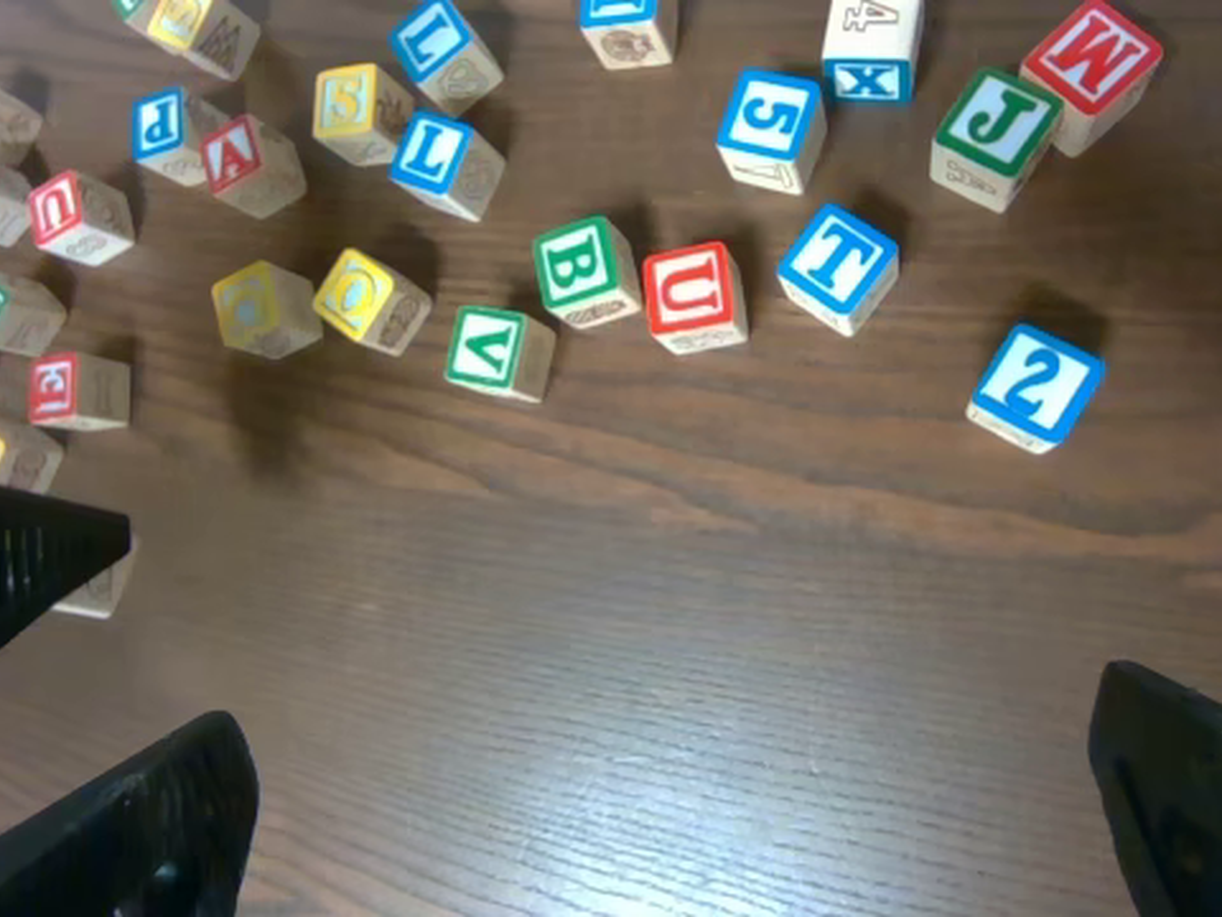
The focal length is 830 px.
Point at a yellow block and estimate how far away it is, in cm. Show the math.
Location: (355, 291)
Edges: (335, 325), (374, 262)
Size in pixels = sqrt((374 - 335)**2 + (325 - 262)**2) = 74 px
Real size ~ 3.0 cm
Depth = focal length * real size / size in pixels = 830 * 3.0 / 74 = 33.6 cm
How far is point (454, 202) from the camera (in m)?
0.33
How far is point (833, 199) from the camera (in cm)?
30.8
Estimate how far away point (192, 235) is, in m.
0.40
